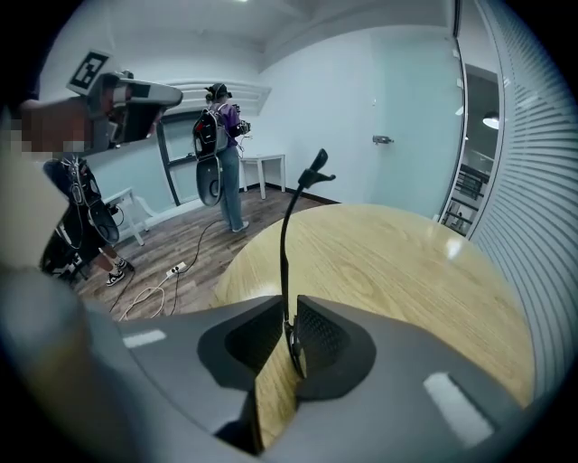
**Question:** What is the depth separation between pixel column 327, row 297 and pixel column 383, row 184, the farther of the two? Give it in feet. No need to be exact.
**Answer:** 4 feet

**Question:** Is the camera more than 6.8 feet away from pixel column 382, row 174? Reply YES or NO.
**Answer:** NO

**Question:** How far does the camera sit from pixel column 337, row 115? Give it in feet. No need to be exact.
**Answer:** 4 feet

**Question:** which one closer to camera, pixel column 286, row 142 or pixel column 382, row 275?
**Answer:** pixel column 382, row 275

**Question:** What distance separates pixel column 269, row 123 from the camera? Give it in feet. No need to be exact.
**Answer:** 7 feet

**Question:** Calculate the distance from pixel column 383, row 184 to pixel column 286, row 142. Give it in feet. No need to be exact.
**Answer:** 6 feet

